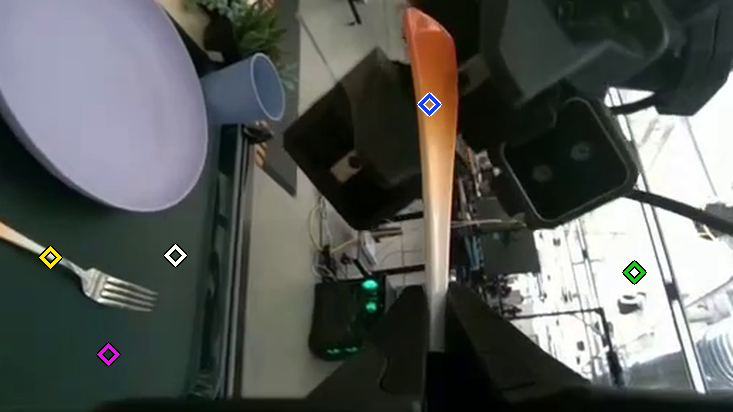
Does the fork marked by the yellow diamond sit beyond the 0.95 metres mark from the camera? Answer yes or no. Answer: No.
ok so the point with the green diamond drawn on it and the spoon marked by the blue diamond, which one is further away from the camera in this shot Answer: The point with the green diamond drawn on it.
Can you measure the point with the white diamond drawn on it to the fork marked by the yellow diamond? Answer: About 0.173 metres.
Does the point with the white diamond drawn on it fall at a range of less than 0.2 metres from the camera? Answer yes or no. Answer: No.
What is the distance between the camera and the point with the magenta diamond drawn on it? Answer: About 0.428 metres.
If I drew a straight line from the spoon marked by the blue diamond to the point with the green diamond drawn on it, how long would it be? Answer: About 4.196 metres.
